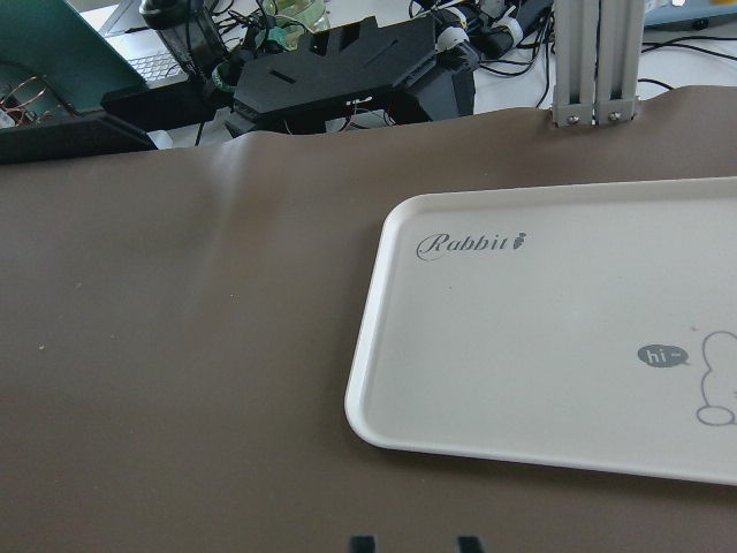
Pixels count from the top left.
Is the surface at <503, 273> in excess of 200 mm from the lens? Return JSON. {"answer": true}
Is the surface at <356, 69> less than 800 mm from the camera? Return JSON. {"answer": true}
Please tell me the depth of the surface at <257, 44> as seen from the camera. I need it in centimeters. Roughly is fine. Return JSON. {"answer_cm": 76}
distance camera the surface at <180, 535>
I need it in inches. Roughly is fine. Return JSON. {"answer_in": 14}
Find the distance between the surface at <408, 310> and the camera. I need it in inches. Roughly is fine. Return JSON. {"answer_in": 16}
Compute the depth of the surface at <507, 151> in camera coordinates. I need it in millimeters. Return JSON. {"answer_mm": 484}
